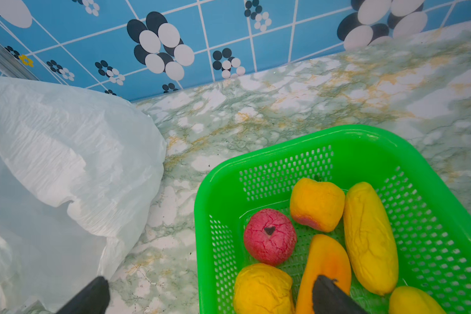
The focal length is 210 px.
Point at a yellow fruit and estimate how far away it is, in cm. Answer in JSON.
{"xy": [262, 301], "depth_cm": 23.1}
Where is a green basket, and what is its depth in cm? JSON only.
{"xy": [444, 246], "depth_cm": 20.1}
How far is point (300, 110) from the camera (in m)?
0.43
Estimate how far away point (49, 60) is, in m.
0.62
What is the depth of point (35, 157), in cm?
28.1
